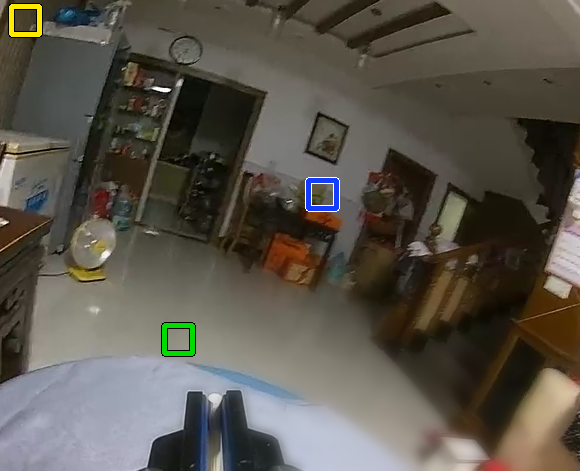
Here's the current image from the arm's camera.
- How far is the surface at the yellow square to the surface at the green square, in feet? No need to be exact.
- 8 ft.
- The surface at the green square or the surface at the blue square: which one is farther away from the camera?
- The surface at the blue square.
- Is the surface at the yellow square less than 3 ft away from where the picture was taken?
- Nope.
